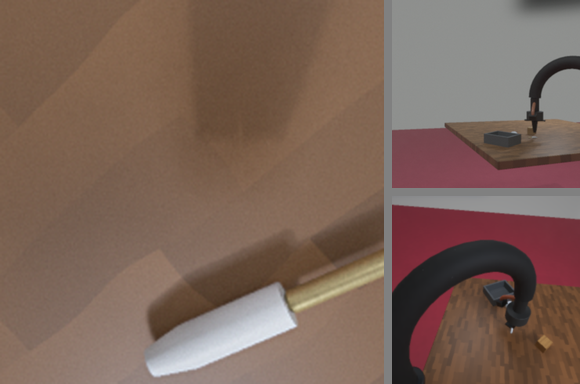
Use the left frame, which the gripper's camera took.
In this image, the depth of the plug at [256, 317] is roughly 0.11 metres.
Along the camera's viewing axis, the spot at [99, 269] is 0.11 metres out.
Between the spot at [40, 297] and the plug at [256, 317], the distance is 0.04 metres.
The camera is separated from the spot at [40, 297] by 0.12 metres.
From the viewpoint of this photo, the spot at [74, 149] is 0.11 metres away.
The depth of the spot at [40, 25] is 0.10 metres.
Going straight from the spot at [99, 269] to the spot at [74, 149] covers 0.02 metres.
